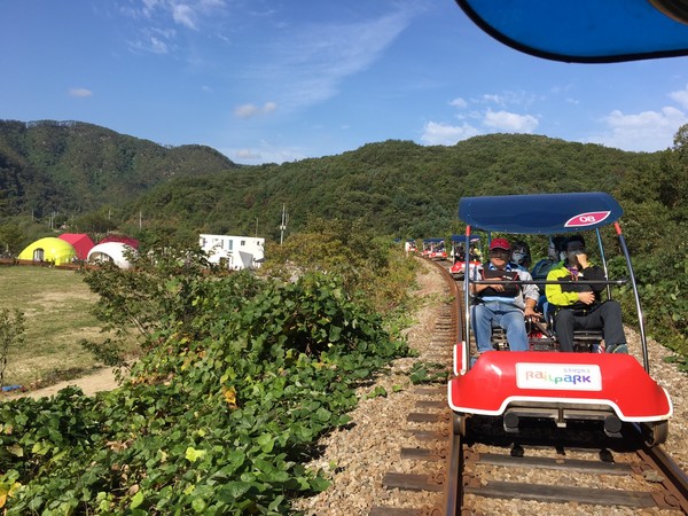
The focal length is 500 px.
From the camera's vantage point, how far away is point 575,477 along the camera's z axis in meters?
4.00

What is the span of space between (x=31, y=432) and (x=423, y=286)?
16816 mm

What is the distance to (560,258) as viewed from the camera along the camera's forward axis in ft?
20.9

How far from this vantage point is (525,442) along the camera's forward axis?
470cm

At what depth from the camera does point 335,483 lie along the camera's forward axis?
407 centimetres

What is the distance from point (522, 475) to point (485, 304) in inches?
78.9

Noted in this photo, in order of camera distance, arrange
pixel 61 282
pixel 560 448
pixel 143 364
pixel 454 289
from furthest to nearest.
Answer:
pixel 61 282
pixel 454 289
pixel 143 364
pixel 560 448

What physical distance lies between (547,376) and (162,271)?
732 centimetres

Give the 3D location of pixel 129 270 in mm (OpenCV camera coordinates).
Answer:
(-4295, 241, 9953)

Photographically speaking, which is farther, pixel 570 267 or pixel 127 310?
pixel 127 310

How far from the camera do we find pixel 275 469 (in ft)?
13.0

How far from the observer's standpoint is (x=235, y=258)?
55812 mm

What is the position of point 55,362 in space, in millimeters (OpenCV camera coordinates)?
(-9324, 3392, 16109)

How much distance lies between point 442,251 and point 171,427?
130 ft

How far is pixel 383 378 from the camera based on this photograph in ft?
22.4

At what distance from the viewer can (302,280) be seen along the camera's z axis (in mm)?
7906

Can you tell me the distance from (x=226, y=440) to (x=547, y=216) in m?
3.89

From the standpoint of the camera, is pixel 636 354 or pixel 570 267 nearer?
pixel 570 267

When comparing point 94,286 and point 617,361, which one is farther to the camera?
point 94,286

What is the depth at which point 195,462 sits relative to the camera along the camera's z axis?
430cm

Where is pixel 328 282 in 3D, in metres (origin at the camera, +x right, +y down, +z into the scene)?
(-0.25, 0.40, 8.05)

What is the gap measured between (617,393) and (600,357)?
313 mm

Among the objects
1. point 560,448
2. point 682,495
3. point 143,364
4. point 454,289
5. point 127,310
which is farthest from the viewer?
point 454,289
